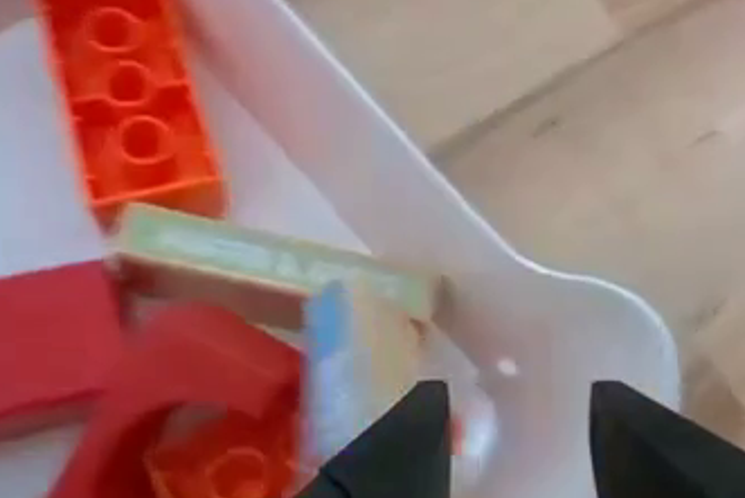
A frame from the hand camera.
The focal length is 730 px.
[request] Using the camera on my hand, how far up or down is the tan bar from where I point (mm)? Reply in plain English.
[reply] A correction of 4mm up.
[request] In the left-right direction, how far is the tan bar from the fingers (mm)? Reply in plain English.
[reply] My estimate is 54mm left.
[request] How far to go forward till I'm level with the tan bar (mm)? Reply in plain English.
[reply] It's 68mm.
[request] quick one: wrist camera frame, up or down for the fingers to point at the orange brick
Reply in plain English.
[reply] Needs to go up.
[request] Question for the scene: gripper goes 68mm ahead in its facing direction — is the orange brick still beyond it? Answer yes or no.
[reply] Yes
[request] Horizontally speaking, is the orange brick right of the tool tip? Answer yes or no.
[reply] No
